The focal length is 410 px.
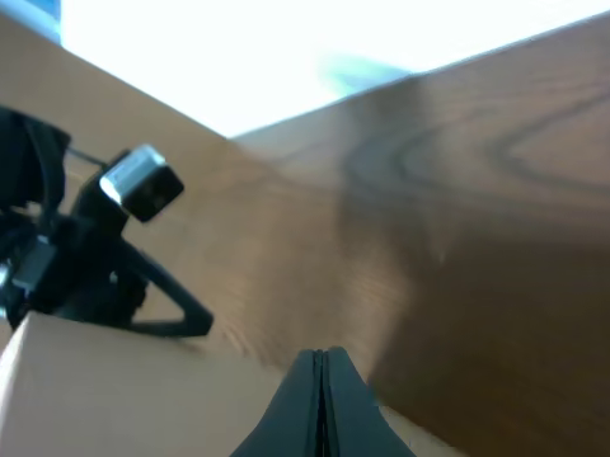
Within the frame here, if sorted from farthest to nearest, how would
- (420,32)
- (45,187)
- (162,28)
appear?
(162,28)
(420,32)
(45,187)

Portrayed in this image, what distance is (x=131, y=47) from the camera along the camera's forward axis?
0.666m

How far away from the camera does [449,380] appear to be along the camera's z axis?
0.266m

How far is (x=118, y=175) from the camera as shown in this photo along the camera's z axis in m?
0.263

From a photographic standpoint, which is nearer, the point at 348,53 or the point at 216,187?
the point at 348,53

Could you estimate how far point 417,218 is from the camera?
34.9cm

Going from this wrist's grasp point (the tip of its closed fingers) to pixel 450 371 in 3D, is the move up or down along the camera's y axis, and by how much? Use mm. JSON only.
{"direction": "down", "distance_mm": 60}

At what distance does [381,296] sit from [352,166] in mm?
175

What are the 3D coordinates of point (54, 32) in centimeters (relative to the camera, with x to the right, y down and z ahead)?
(-44.0, -34.5, 73.8)

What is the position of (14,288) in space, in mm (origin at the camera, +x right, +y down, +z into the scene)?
(-160, 33, 234)

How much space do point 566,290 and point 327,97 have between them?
421mm

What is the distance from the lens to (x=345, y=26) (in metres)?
0.411

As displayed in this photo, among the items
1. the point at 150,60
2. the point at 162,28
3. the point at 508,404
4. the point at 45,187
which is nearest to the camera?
the point at 508,404

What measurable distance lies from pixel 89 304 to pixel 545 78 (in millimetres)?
345

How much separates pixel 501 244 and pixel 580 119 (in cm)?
9.6

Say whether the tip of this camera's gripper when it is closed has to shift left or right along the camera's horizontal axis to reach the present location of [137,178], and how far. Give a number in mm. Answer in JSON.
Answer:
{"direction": "left", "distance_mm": 109}

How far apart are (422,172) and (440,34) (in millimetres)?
128

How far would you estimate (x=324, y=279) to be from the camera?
42.5cm

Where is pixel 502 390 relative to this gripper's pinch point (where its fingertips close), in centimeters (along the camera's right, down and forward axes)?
(11.2, 6.1, 14.1)

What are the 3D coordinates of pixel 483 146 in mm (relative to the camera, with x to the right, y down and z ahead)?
(142, -65, 320)

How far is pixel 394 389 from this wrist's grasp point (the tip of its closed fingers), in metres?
0.230

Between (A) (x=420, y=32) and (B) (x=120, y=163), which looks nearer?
(B) (x=120, y=163)

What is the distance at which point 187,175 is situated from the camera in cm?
90.0

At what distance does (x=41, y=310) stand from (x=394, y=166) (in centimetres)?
30.9

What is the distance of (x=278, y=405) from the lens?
2.58 inches

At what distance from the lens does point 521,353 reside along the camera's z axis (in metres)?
0.235

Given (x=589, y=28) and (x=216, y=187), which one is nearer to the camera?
(x=589, y=28)
